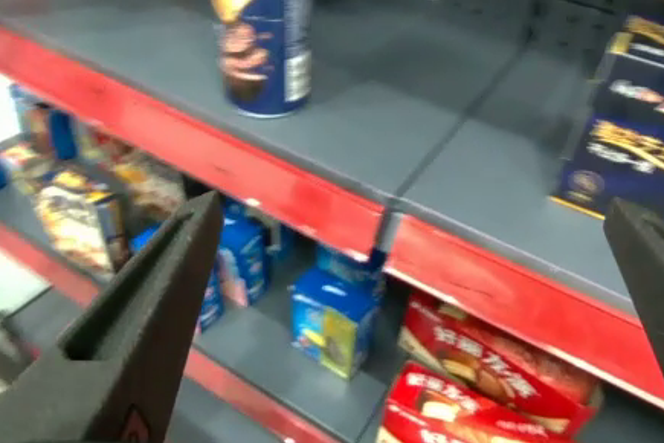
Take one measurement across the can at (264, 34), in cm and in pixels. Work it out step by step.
Physical size ≈ 5.7 cm
Edges: (219, 34), (307, 34)
Size in the image = 307 - 219 = 88 px
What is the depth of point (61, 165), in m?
0.678
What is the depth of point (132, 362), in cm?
7.8
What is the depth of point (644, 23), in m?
0.395
